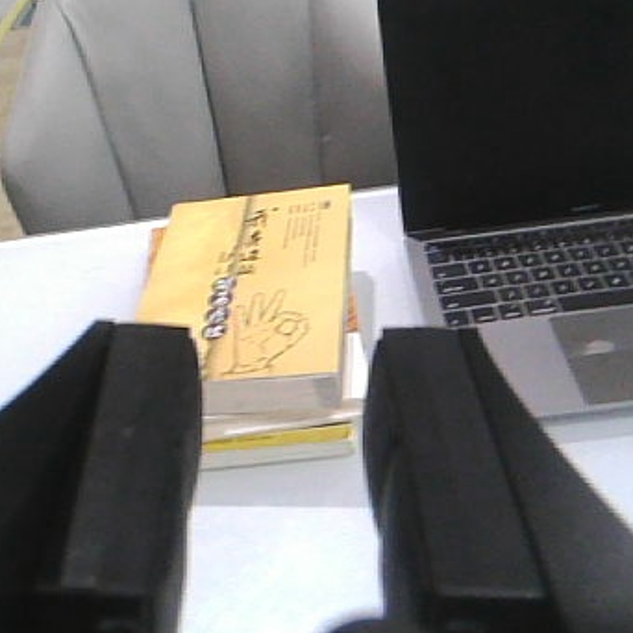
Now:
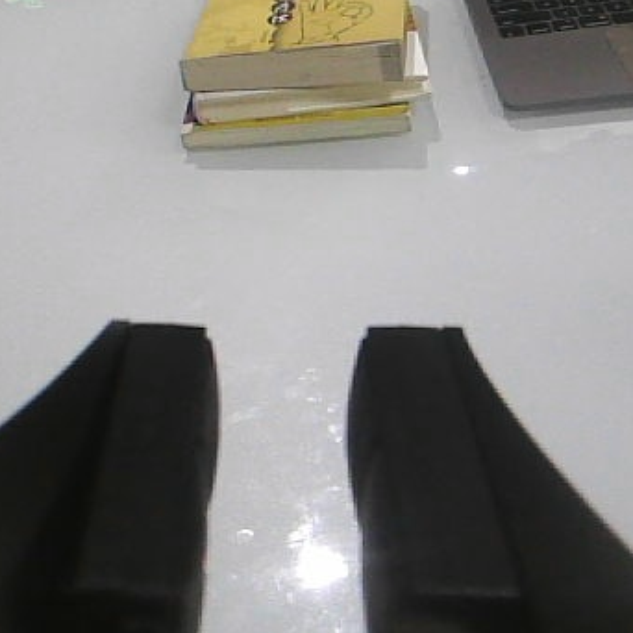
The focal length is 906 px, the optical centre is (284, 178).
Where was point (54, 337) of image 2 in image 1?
out of view
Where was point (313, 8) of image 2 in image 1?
[248, 319]
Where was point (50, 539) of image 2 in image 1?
on the gripper
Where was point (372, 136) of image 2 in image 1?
[313, 459]
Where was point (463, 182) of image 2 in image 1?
hidden
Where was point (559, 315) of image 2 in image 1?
out of view
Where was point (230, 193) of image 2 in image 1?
hidden
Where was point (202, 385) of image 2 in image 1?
on the gripper
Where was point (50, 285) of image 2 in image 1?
out of view
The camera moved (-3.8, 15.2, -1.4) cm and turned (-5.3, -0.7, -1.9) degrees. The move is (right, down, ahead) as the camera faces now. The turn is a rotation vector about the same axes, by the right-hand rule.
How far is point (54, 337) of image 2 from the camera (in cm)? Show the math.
Same point in image 1: out of view, so can't triangulate
Depth by eye ≈ 48.4 cm
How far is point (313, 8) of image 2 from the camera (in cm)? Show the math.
Same point in image 1: (248, 319)
Lens distortion: small
With the camera's turn undone = (248, 319) rotated by (5.3, 0.7, 1.9) degrees = (256, 233)
Shift in y = 233 − 8 = 225 px
Pixels from centre = 233 − 178 = 55 px
Depth = (focal length × move down − pixels from centre × move ahead) ÷ shift = (906 × 15.2 − 55 × (-1.4)) ÷ 225 = (13771.2 − (-77)) ÷ 225 = 13848.2 ÷ 225 = 61.5 cm
